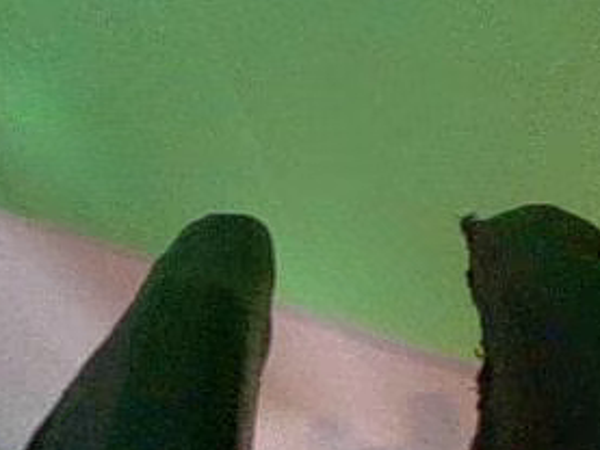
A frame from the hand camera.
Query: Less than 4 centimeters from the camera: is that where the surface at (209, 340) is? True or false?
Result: false
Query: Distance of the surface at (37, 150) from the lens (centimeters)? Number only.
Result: 27.9
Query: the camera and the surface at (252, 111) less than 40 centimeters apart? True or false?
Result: true
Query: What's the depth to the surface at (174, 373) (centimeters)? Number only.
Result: 6.9
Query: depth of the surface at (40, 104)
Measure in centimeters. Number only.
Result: 25.2
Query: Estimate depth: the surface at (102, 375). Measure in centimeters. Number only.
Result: 7.0
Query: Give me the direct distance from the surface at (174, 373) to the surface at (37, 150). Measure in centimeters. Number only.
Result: 22.5
